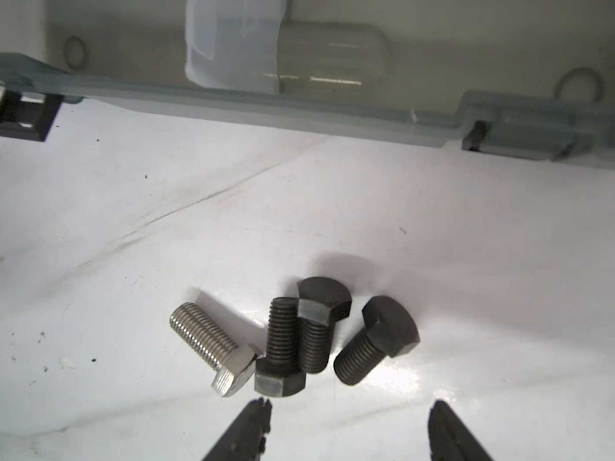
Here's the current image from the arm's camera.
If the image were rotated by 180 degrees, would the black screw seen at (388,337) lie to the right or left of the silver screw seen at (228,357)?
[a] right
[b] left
b
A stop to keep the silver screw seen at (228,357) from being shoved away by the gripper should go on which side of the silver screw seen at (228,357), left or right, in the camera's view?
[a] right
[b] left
b
